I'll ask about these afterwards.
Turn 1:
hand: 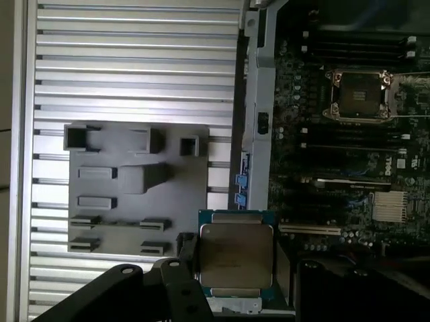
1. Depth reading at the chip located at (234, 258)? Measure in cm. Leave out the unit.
15.5
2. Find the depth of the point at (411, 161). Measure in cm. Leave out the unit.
38.4
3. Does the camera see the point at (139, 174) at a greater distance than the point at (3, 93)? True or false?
False
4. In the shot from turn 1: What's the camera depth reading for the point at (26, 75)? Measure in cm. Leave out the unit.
42.3
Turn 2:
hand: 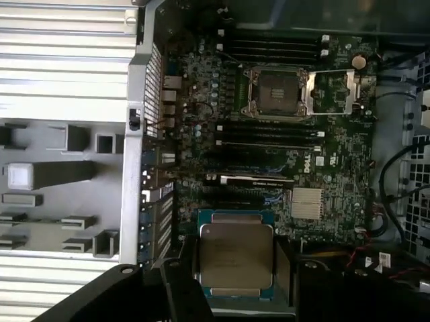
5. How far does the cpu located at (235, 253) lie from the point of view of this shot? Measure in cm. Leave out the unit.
15.6
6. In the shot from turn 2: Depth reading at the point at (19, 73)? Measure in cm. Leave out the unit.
41.9
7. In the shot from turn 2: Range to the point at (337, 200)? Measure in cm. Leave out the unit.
39.1
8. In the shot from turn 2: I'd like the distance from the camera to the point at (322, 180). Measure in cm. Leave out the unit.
39.0
